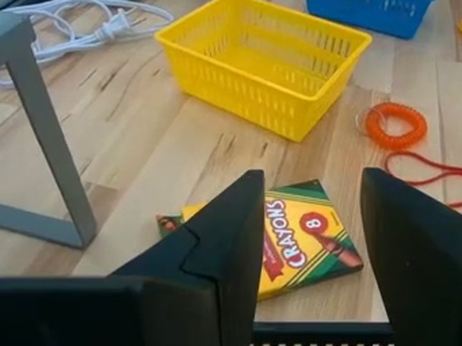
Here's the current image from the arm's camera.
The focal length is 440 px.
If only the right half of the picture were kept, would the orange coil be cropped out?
no
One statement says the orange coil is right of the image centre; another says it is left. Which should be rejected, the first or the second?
the second
